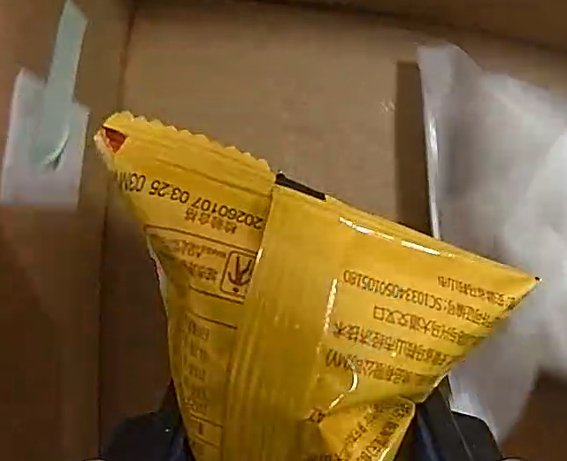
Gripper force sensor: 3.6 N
Which of these is closer to the viewer: the spot at pixel (365,174) or the spot at pixel (389,360)? Answer in a sentence.
In the comparison between the spot at pixel (365,174) and the spot at pixel (389,360), the closer to the camera is the spot at pixel (389,360).

What's the depth to the spot at pixel (524,344)? I need it in inches. Answer in a sentence.
The camera is separated from the spot at pixel (524,344) by 5.6 inches.

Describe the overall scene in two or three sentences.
A yellow packet with dark printed text is held up close to the camera, with dark gripper fingers visible at the bottom edge. Behind it is a brown surface that looks like the inside of a cardboard box. A whitish, translucent plastic item lies on one side, and a pale strip is on the other.

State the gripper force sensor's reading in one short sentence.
The gripper force sensor reads 3.6 N.

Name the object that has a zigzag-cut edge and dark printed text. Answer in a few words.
A sealed yellow packet

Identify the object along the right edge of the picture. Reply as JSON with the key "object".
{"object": "whitish translucent plastic item"}

